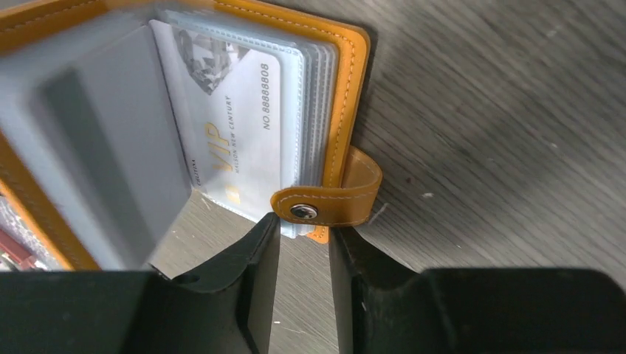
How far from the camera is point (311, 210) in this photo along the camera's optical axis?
0.11 meters

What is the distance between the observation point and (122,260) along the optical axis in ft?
0.40

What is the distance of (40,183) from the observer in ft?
0.30

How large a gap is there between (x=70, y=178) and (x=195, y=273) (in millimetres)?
52

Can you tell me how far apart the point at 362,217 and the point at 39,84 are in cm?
10.3

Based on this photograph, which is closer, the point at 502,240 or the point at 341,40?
the point at 341,40

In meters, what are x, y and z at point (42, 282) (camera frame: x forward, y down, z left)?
(0.034, 0.011, 0.028)

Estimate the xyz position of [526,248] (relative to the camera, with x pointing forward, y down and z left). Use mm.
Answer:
(112, 24, -77)

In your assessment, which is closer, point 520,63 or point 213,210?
point 520,63

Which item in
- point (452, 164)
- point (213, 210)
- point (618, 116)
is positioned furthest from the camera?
point (213, 210)

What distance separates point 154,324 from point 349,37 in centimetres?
8.6

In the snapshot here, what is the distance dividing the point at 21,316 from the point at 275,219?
0.10m

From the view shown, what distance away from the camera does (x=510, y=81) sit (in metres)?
0.08

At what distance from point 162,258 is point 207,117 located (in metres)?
0.23

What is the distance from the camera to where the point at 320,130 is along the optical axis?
11.0cm

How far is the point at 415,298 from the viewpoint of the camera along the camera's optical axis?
0.04m

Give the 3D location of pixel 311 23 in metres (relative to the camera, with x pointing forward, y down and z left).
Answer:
(0.095, -0.047, -0.001)

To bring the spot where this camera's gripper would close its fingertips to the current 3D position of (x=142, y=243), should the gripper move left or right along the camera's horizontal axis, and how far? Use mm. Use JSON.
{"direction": "left", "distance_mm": 65}

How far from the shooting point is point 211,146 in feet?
0.43

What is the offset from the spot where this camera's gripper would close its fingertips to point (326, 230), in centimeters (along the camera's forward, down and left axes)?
(-0.1, 0.5, -1.1)

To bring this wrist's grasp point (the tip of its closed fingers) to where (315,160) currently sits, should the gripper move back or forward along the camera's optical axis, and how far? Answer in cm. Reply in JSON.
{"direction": "back", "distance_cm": 3.1}

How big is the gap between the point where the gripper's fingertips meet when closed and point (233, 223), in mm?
67

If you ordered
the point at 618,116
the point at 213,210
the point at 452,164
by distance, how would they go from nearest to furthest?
the point at 618,116, the point at 452,164, the point at 213,210

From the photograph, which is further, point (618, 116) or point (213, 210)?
point (213, 210)

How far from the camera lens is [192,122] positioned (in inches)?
4.99

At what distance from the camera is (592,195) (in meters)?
0.09

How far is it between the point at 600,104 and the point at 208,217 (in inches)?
7.70
